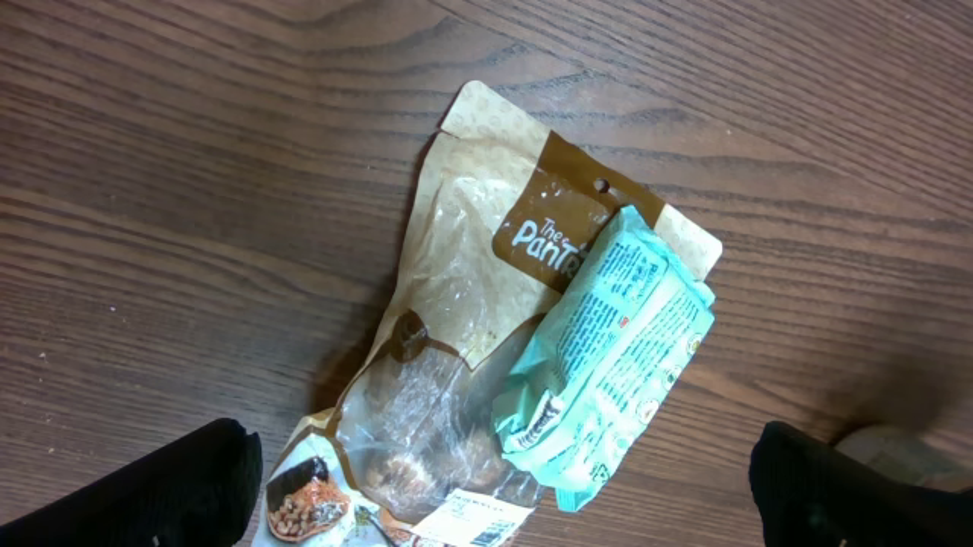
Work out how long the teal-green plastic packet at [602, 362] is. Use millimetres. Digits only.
117
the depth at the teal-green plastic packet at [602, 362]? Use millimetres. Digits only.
214
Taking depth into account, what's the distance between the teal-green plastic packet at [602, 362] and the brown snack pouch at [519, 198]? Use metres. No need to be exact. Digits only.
0.08
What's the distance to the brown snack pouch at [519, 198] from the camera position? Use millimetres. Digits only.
214
